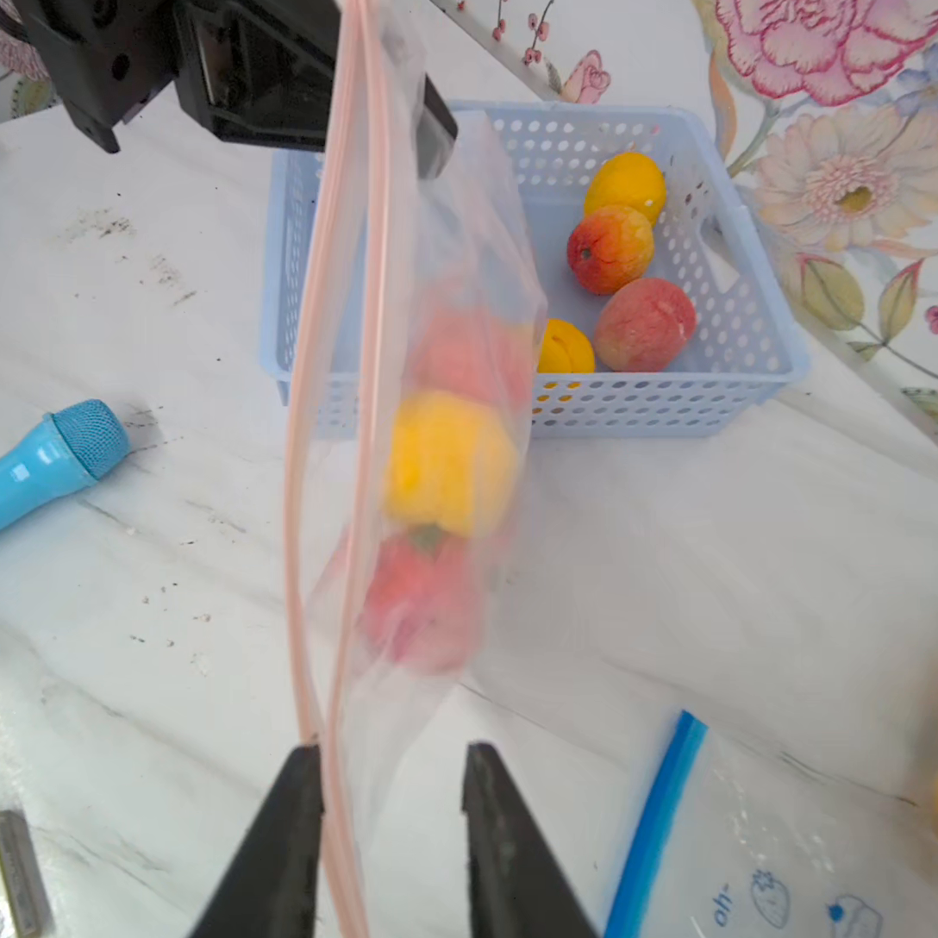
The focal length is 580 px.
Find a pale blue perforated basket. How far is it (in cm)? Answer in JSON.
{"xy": [744, 354], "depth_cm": 40.8}
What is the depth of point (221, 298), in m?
0.462
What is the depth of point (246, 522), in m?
0.379
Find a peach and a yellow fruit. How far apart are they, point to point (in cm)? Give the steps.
Peach: at (611, 243), depth ≈ 44.1 cm
Yellow fruit: at (628, 182), depth ≈ 46.2 cm
Offset in the image plane ≈ 5.7 cm
Depth offset = 46.2 - 44.1 = 2.1 cm
Straight-line distance = √(offset in the image plane² + depth offset²) = √(5.7² + 2.1²) = 6.1 cm
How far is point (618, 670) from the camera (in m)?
0.348
